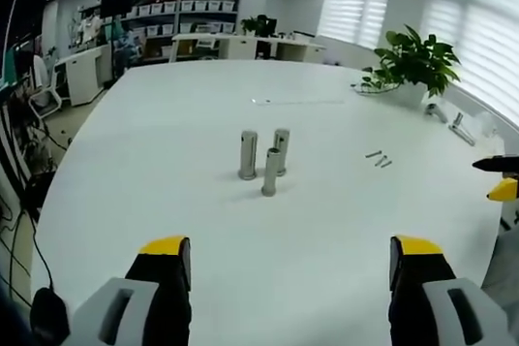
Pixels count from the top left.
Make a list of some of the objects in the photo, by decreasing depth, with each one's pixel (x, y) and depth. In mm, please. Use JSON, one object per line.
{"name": "white storage bin", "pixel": [228, 28], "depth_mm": 4208}
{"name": "white storage bin", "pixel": [187, 5], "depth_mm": 3407}
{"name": "white storage bin", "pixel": [168, 7], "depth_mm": 3232}
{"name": "green potted plant", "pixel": [412, 66], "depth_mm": 681}
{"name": "metal cylinder", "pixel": [281, 142], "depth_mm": 259}
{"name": "metal cylinder", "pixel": [268, 189], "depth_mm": 249}
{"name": "metal cylinder", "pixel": [249, 139], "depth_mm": 241}

